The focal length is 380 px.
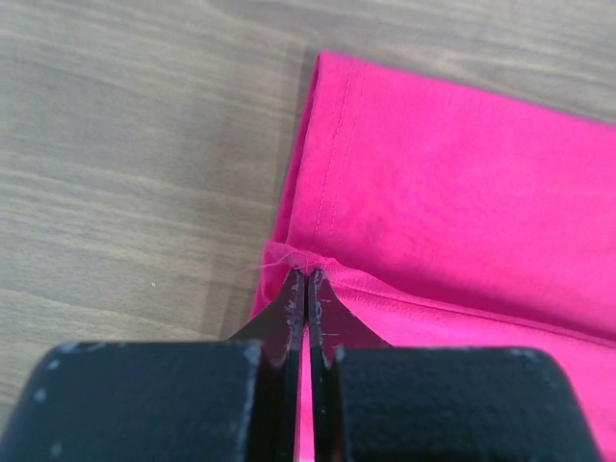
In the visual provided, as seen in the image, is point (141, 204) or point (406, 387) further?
point (141, 204)

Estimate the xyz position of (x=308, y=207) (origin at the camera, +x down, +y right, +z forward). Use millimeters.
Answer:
(-9, -1, 172)

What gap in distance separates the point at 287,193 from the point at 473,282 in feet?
0.33

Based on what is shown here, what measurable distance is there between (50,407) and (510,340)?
20.0 cm

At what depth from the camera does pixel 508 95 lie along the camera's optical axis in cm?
17.4

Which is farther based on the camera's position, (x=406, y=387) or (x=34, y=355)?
(x=34, y=355)

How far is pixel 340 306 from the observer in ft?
0.33

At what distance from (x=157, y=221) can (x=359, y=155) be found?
0.10m

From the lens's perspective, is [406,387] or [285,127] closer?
[406,387]

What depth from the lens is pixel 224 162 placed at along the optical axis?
0.560ft

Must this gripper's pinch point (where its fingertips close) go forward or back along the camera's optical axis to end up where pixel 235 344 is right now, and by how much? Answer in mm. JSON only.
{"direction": "back", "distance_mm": 115}

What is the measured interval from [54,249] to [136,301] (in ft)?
0.14

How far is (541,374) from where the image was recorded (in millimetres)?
31

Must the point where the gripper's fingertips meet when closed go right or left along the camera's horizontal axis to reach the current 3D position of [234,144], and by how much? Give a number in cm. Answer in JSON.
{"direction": "left", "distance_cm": 3.3}

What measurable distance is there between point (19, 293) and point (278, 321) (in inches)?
6.07

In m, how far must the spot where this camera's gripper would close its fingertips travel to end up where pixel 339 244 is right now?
0.03

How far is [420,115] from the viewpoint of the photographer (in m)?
0.17

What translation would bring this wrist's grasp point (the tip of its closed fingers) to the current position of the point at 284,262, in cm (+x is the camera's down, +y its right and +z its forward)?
(-0.2, -1.0, 2.2)

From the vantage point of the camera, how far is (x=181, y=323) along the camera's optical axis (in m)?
0.18

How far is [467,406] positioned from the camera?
1.17 inches

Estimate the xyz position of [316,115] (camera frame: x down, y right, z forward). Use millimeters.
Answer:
(-50, 3, 168)

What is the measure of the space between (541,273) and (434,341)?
0.207 feet

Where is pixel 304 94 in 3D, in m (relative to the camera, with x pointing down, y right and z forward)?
(-0.060, -0.003, 0.168)

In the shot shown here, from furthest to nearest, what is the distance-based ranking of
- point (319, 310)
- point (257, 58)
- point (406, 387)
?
1. point (257, 58)
2. point (319, 310)
3. point (406, 387)

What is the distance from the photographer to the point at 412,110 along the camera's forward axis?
169mm

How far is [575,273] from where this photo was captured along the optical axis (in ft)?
0.60

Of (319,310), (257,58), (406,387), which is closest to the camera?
(406,387)
